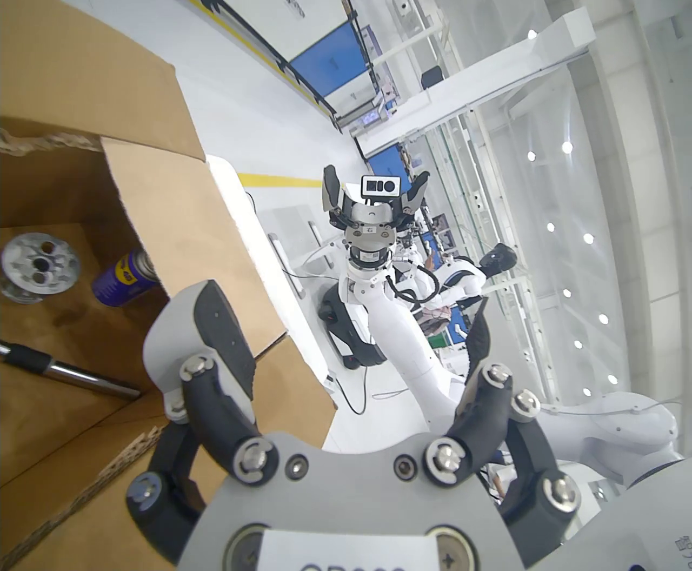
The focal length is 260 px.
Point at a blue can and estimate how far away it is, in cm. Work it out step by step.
Location: (122, 273)
Opposite edges: (114, 264), (134, 298)
Apparent size = sqrt((134 - 114)^2 + (298 - 264)^2) = 39 px
Real size ≈ 4.1 cm
Depth = focal length * real size / apparent size = 260 * 4.1 / 39 = 27.3 cm
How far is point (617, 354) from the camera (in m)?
6.856
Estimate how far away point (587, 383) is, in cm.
711.0
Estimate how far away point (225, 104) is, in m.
1.804
